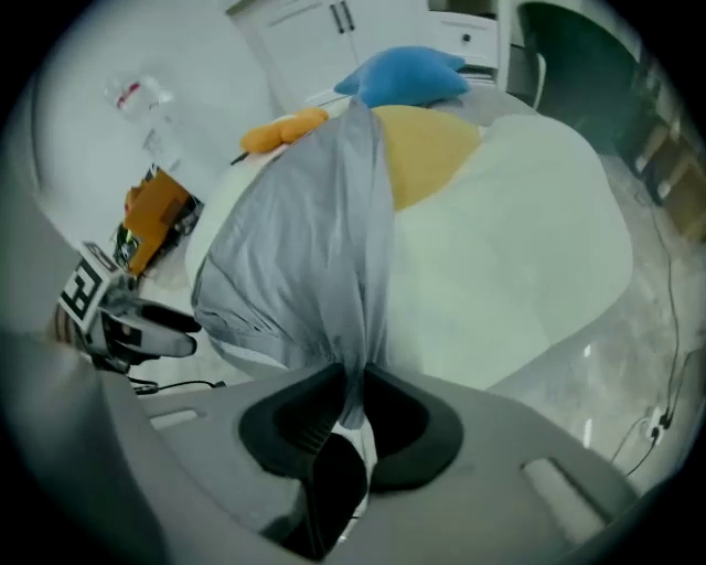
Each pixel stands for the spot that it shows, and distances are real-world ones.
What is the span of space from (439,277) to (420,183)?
0.104 meters

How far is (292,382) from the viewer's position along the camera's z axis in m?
0.075

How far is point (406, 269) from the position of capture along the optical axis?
13.9 centimetres

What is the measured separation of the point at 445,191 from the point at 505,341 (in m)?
0.150

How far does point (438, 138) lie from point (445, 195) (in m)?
0.098

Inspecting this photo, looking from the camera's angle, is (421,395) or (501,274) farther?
(501,274)

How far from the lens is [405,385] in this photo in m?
0.072

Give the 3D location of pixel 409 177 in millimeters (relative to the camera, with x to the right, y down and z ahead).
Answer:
(60, -116, 157)

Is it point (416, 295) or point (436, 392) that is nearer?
point (436, 392)

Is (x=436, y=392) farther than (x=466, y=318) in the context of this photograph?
No

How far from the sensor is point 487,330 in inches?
4.32

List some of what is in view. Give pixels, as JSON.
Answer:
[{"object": "grey shorts", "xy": [297, 254]}]

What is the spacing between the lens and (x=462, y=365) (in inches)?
4.39

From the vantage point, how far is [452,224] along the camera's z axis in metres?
0.132

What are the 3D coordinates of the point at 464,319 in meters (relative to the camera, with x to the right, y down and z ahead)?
(0.087, 0.027, 0.115)

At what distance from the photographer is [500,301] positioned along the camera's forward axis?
108mm

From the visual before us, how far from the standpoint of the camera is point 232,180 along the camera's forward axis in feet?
1.158

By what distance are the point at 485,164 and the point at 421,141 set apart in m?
0.082
